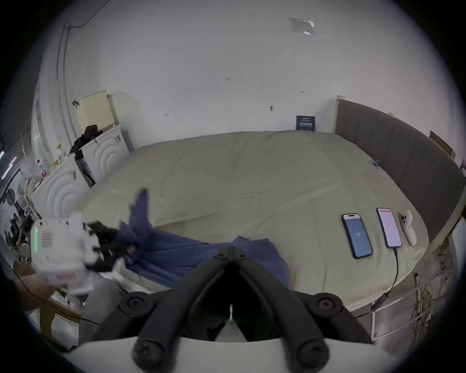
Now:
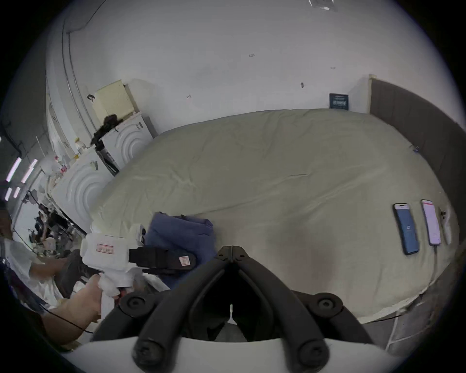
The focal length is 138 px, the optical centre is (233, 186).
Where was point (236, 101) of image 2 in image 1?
[209, 122]
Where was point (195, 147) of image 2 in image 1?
[167, 165]
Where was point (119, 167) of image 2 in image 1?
[95, 179]
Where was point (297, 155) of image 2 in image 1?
[255, 175]
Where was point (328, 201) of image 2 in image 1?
[278, 214]
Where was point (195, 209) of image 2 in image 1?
[163, 221]
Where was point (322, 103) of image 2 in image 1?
[289, 125]
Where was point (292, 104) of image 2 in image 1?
[261, 126]
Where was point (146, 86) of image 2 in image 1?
[127, 100]
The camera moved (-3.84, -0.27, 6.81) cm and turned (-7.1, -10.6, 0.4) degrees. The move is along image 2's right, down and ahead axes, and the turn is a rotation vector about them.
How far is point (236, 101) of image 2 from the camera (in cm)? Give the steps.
Same point in image 1: (209, 122)
Lens distortion: too large to triangulate
Depth ~ 102.0 cm
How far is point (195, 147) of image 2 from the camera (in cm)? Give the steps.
Same point in image 1: (167, 165)
Lens distortion: too large to triangulate
Depth ~ 70.1 cm
